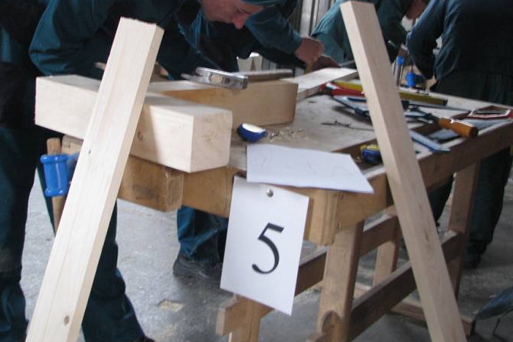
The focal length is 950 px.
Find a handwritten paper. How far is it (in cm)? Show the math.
Position in the image: (305, 169)
Edge pixels: (248, 159), (367, 179)
Size in the image = sqrt((367 - 248)^2 + (179 - 159)^2) = 121 px
Real size ≈ 29.2 cm
Depth = focal length * real size / size in the image = 950 * 29.2 / 121 = 229.3 cm
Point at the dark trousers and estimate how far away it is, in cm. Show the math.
Position in the image: (489, 164)
Edge pixels: (479, 254), (485, 73)
Size in the image = sqrt((485 - 479)^2 + (254 - 73)^2) = 181 px
Real size ≈ 82.1 cm
Depth = focal length * real size / size in the image = 950 * 82.1 / 181 = 430.9 cm
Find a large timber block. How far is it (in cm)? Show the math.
Position in the image: (155, 124)
Edge pixels: (36, 96), (229, 147)
Size in the image = sqrt((229 - 36)^2 + (147 - 96)^2) = 200 px
Real size ≈ 46.7 cm
Depth = focal length * real size / size in the image = 950 * 46.7 / 200 = 221.8 cm
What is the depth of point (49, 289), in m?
2.150
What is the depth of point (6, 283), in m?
2.934
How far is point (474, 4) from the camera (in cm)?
418.7
